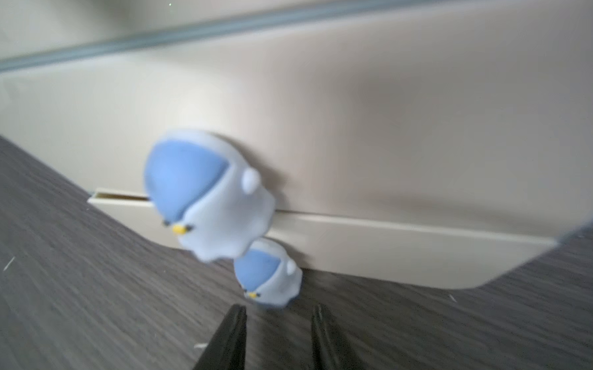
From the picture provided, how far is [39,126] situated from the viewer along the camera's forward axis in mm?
62

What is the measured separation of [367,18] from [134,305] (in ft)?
0.536

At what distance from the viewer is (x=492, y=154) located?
48 mm

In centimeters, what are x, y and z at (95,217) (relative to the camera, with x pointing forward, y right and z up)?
(16.6, -15.9, -2.4)

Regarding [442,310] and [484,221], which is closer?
[484,221]

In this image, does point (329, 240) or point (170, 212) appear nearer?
point (170, 212)

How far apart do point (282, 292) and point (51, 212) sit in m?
0.226

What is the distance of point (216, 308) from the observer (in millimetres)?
113

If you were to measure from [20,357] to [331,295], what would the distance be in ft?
0.592

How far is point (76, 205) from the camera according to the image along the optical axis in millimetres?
177

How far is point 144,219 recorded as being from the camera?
0.101m

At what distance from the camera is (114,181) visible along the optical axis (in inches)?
3.14

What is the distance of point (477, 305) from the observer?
0.097 m

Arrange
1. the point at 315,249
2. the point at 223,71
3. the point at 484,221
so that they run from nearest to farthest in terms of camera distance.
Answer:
1. the point at 223,71
2. the point at 484,221
3. the point at 315,249

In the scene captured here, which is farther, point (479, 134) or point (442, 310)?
point (442, 310)

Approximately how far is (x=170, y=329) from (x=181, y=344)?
11mm

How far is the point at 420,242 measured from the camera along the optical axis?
73 mm

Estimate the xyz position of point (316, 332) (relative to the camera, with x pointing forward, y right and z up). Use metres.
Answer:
(0.084, 0.007, -0.052)

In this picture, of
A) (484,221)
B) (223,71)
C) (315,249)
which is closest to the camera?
(223,71)

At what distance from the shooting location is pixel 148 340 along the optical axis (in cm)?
11.1

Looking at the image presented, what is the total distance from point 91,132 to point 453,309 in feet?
0.473

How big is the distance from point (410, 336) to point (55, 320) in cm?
19.7

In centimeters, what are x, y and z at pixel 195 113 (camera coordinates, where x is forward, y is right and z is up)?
(5.0, -2.4, 1.5)
